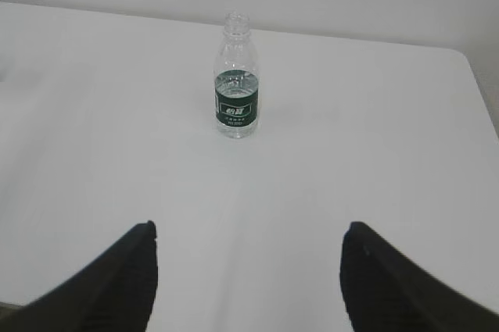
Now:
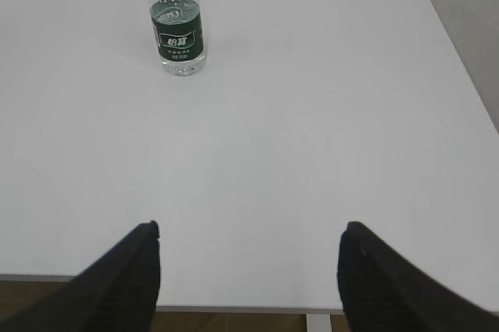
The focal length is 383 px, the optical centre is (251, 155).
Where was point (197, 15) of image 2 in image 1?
[255, 90]
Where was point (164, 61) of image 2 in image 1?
[219, 124]
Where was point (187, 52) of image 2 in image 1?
[242, 120]
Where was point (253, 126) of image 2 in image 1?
[294, 197]
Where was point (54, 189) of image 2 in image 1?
[112, 238]
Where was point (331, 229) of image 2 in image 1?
hidden
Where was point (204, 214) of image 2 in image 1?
[243, 281]
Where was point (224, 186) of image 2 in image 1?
[263, 255]
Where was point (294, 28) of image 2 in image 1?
[342, 100]
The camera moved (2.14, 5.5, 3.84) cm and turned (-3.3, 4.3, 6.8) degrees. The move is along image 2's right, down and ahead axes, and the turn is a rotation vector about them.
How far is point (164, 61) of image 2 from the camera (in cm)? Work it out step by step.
Match in image 1: (219, 124)
Lens distortion: small
Corrected for the turn = (219, 124) rotated by (3.3, -4.3, -6.8) degrees = (185, 107)
Shift in y = 107 - 61 = 46 px
Pixels from centre = 107 - 155 = -48 px
Depth = (focal length * move down - pixels from centre * move ahead) / shift = (383 * 5.5 - (-48) * 3.84) / 46 = (2106.5 - (-184.32)) / 46 = 2290.82 / 46 = 49.8 cm
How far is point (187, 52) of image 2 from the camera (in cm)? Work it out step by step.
Match in image 1: (242, 120)
Lens distortion: small
Corrected for the turn = (242, 120) rotated by (3.3, -4.3, -6.8) degrees = (208, 100)
Shift in y = 100 - 52 = 48 px
Pixels from centre = 100 - 155 = -55 px
Depth = (focal length * move down - pixels from centre * move ahead) / shift = (383 * 5.5 - (-55) * 3.84) / 48 = (2106.5 - (-211.2)) / 48 = 2317.7 / 48 = 48.3 cm
